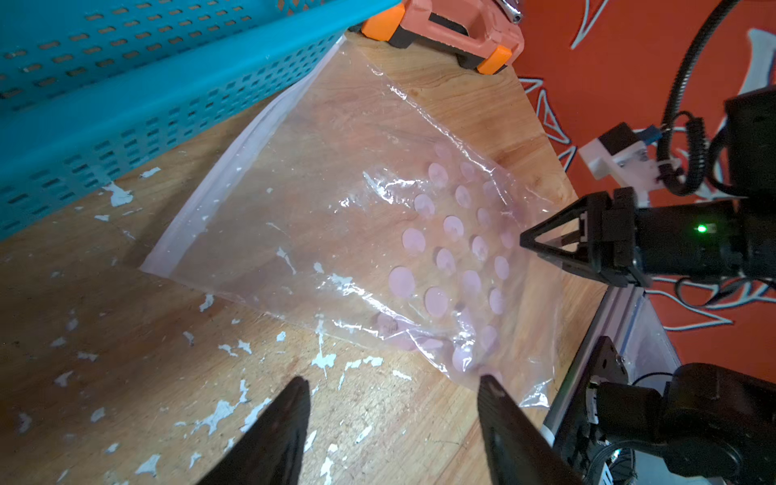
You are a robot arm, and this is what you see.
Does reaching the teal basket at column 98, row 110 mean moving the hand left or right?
Left.
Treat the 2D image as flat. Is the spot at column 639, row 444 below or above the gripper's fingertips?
Below.
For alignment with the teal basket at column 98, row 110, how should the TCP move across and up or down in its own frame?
8.8 cm left, 8.2 cm up.
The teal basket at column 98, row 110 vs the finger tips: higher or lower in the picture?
Higher.
